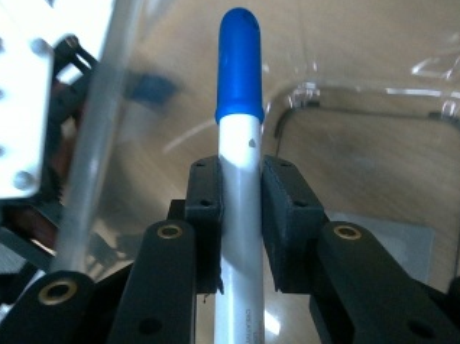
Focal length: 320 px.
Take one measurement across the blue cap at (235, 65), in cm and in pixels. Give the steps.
True size ~ 1.7 cm
Endpoints: (219, 65), (261, 65)
Size in pixels = 261 - 219 = 42 px
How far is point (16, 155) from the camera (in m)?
0.109
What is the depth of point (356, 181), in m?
0.179
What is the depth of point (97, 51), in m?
0.246
